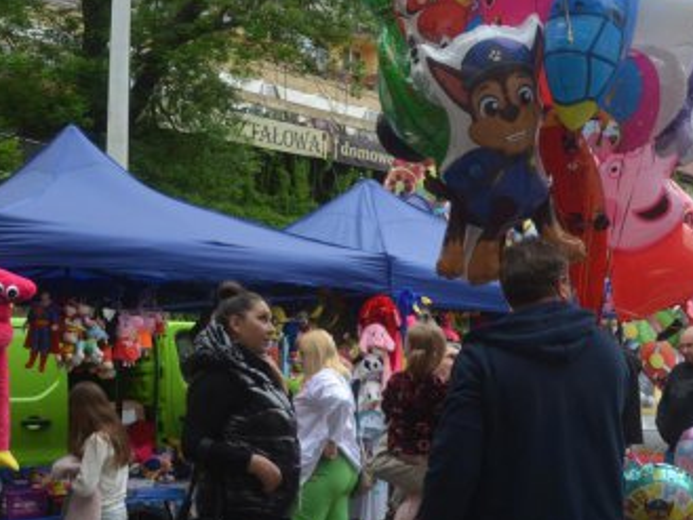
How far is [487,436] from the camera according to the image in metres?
3.38

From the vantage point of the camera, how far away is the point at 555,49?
15.8 ft

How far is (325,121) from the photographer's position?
31223mm

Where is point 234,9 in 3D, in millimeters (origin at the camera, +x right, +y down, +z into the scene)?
(-1538, -3461, 16176)

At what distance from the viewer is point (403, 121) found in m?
5.23

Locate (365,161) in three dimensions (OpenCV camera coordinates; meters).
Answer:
(0.51, -2.65, 31.26)

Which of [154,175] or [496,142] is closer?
[496,142]

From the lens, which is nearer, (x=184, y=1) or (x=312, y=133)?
(x=184, y=1)

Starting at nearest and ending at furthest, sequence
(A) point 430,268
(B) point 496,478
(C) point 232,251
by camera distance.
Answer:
1. (B) point 496,478
2. (C) point 232,251
3. (A) point 430,268

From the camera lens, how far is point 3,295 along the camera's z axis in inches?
228

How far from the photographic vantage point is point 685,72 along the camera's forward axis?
5549mm

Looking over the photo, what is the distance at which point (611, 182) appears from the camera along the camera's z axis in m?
5.73

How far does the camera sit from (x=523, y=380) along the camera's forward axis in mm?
3385

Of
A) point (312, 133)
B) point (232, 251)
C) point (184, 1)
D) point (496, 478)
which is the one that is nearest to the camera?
point (496, 478)

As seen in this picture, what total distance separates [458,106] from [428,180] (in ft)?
1.83

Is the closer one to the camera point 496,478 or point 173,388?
point 496,478

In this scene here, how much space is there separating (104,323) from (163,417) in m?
1.51

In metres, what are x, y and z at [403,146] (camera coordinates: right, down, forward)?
(0.28, -0.55, 5.69)

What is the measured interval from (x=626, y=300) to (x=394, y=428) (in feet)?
6.17

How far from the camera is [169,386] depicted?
359 inches

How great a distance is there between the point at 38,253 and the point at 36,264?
60 mm

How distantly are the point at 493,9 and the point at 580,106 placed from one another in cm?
63

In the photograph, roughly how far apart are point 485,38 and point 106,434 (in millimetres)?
2830
